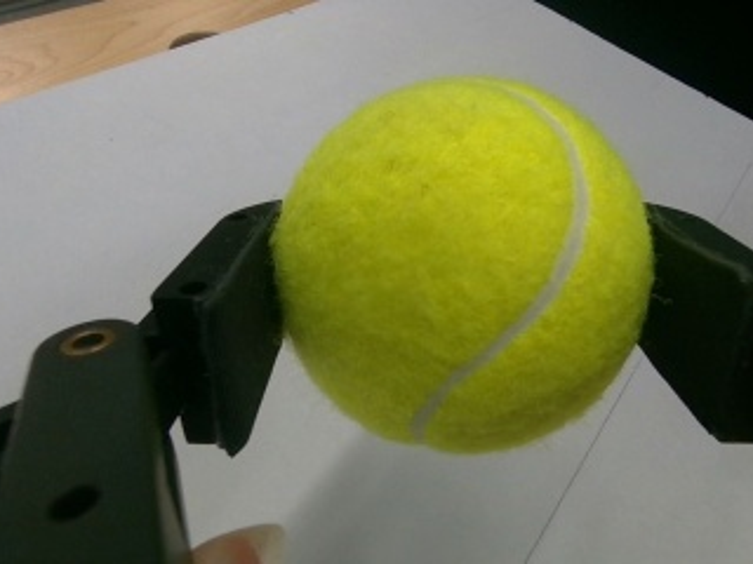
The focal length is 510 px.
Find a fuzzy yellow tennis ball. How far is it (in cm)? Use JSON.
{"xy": [462, 243], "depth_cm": 7.5}
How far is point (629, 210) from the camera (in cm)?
8.4
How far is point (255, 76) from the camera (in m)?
0.289
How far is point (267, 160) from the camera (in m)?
0.250
